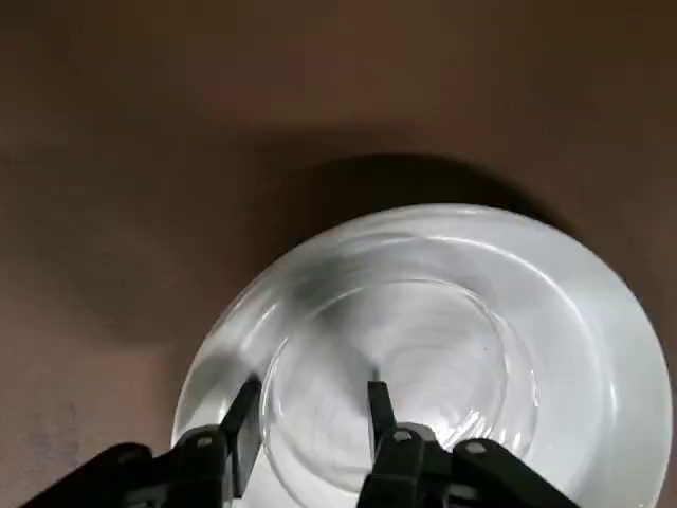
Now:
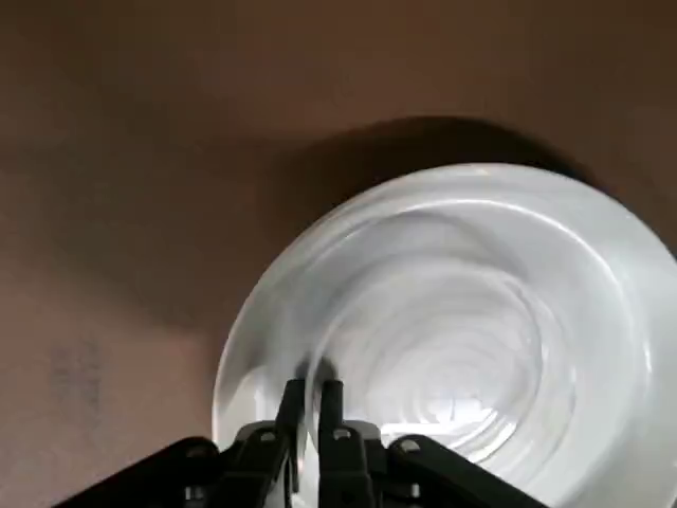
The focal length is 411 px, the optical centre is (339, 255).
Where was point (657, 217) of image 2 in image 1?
[628, 256]
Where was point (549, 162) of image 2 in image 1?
[520, 208]
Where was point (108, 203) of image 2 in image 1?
[80, 267]
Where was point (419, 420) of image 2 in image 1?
hidden
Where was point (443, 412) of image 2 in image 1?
hidden
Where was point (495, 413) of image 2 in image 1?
hidden
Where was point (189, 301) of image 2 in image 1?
[166, 359]
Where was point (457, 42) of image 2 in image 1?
[423, 96]
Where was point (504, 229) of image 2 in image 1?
[476, 277]
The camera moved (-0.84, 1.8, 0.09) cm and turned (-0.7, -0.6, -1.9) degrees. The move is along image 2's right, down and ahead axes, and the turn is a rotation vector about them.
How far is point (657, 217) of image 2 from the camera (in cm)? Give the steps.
Same point in image 1: (628, 256)
Lens distortion: small
With the camera's turn undone = (628, 256) rotated by (0.7, 0.6, 1.9) degrees = (634, 261)
Shift in y = 261 - 217 = 44 px
Pixels from centre = 261 - 255 = 6 px
Depth = (focal length * move down - pixels from centre * move ahead) / shift = (411 * 1.8 - 6 * 0.09) / 44 = (739.8 - 0.54) / 44 = 739.26 / 44 = 16.8 cm
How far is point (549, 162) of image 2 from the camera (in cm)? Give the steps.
Same point in image 1: (520, 208)
Lens distortion: small
With the camera's turn undone = (520, 208) rotated by (0.7, 0.6, 1.9) degrees = (527, 209)
Shift in y = 209 - 162 = 47 px
Pixels from centre = 209 - 255 = -46 px
Depth = (focal length * move down - pixels from centre * move ahead) / shift = (411 * 1.8 - (-46) * 0.09) / 47 = (739.8 - (-4.14)) / 47 = 743.94 / 47 = 15.8 cm
